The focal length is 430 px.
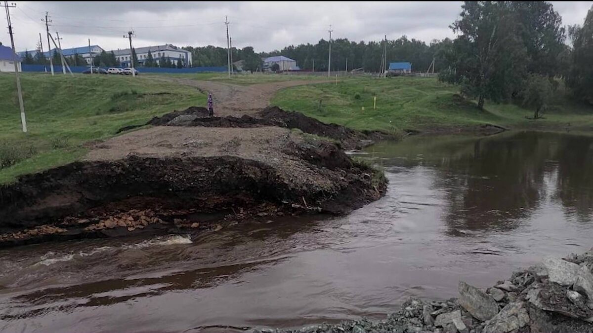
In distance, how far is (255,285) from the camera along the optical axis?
10.0 m

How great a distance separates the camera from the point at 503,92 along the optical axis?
143 ft

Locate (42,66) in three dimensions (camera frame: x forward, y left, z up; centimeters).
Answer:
(7288, 4276, 1690)

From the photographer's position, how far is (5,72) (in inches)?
2064

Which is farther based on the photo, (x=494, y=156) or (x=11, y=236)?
(x=494, y=156)

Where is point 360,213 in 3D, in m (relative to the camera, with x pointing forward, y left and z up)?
(15.15, -2.24, -1.64)

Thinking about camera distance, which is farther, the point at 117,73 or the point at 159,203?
the point at 117,73

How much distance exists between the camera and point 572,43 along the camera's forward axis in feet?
168

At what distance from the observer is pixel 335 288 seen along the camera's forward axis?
973 centimetres

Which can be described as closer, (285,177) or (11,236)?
(11,236)

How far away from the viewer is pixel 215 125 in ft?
73.2

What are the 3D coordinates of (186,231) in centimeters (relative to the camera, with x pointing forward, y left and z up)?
(1331, 338, -201)

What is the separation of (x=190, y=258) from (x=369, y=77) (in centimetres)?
6529

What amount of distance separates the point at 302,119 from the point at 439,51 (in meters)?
26.7

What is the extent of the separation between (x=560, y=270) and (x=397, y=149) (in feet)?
76.1

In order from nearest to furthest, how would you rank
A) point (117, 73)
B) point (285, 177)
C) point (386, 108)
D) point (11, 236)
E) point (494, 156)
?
point (11, 236) < point (285, 177) < point (494, 156) < point (386, 108) < point (117, 73)

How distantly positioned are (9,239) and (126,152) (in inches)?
182

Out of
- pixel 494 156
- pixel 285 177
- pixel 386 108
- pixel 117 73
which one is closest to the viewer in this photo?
pixel 285 177

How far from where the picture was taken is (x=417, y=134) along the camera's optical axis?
38500 mm

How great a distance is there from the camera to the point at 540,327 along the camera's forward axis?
21.9ft

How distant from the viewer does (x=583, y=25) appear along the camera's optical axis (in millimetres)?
49438

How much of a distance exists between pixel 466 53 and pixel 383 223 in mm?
35521

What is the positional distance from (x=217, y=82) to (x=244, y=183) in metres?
39.5
